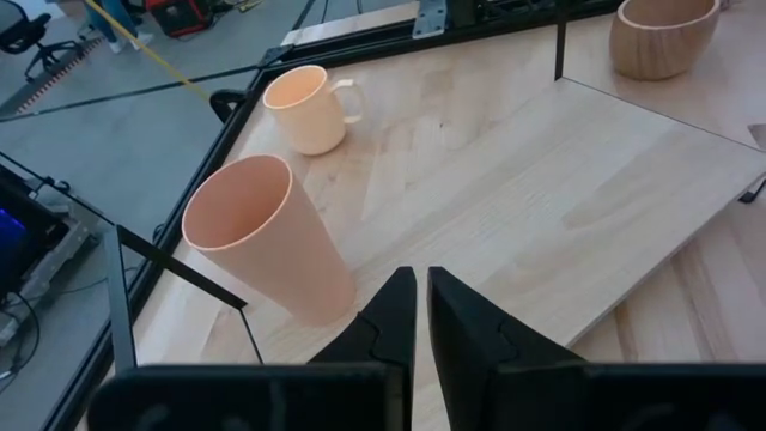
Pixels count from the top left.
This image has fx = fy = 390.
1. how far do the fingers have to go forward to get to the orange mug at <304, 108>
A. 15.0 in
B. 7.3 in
A
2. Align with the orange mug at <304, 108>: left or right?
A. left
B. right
A
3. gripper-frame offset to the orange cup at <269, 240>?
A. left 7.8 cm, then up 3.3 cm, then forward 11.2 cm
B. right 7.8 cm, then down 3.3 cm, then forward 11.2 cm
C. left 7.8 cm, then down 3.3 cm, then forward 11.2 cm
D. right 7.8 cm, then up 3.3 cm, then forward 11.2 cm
C
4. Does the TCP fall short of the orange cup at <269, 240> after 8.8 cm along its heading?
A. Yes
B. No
A
